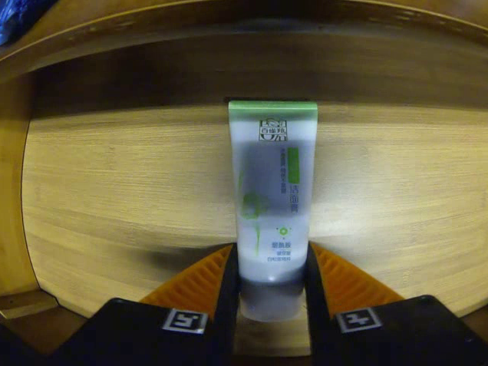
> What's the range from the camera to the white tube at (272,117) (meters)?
0.112 m
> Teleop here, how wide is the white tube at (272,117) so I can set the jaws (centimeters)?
3.6 cm
